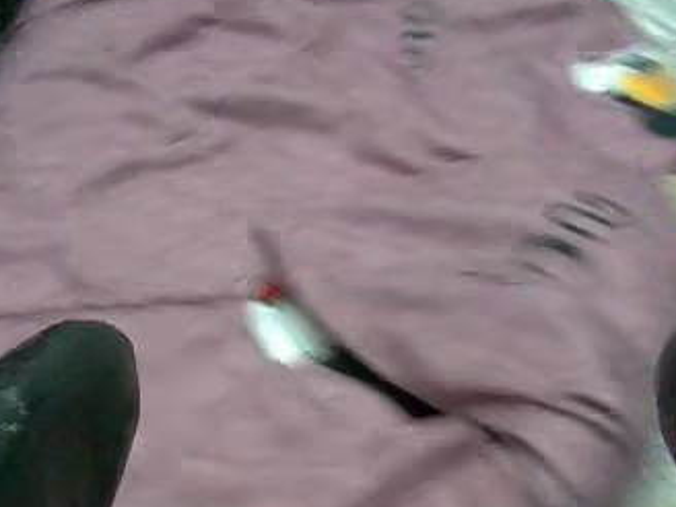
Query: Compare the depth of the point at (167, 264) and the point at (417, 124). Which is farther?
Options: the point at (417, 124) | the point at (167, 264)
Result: the point at (417, 124)
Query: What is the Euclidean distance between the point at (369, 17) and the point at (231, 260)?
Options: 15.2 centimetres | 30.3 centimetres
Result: 30.3 centimetres
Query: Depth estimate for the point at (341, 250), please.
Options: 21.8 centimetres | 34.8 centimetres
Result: 34.8 centimetres
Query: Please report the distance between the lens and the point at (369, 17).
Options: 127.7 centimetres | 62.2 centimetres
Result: 62.2 centimetres
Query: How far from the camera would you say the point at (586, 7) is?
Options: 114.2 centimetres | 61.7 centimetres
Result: 61.7 centimetres
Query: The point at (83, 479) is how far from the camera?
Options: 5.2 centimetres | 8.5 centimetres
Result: 8.5 centimetres
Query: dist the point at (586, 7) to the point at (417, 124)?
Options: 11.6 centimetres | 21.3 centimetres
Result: 21.3 centimetres
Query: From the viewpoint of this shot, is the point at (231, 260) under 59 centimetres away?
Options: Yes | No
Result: Yes
